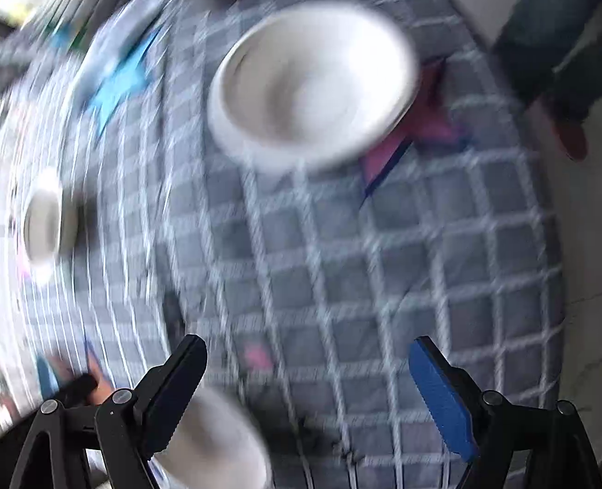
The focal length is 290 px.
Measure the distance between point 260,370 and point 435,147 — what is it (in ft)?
0.58

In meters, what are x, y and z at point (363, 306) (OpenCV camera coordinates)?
(0.036, 0.035, 0.158)

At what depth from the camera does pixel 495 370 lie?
130 millimetres

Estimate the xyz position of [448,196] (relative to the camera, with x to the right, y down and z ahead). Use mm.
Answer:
(82, -28, 142)

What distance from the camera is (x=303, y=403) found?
0.17m

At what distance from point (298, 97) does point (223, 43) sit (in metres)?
0.10

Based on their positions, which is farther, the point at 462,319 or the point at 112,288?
the point at 112,288

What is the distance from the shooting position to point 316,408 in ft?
0.54

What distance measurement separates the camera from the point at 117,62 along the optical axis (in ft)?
0.79

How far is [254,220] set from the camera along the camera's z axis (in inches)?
7.07

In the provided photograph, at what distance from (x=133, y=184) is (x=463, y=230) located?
0.25m

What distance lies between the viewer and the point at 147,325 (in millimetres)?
206

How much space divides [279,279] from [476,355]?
0.13 m

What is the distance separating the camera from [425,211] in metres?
0.15

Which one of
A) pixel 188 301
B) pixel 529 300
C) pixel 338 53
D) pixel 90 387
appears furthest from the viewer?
pixel 90 387

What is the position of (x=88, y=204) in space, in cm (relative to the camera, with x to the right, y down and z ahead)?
(-22.2, -4.5, 23.8)

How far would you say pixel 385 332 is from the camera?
0.15 metres

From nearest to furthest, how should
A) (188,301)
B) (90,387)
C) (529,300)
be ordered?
(529,300) → (188,301) → (90,387)

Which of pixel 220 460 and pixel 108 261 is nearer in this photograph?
pixel 220 460

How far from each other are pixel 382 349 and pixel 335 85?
0.543 ft

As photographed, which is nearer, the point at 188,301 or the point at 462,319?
the point at 462,319

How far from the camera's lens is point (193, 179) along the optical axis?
194mm

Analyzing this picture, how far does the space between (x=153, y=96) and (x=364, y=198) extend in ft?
0.69
